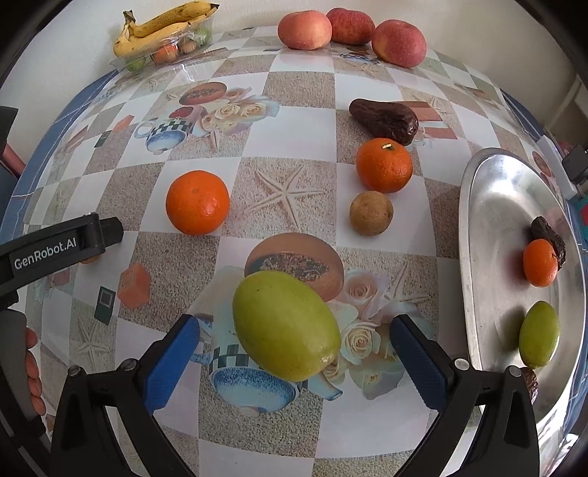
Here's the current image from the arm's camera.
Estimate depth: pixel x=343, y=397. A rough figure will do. 4 in from the camera.
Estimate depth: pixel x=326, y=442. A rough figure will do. 3 in from the camera.
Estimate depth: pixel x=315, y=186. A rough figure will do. 5 in from the camera.
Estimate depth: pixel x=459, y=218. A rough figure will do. 4 in from the camera.
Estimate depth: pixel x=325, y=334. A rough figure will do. 3 in from the camera.
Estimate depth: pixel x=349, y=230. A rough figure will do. 5 in from the camera.
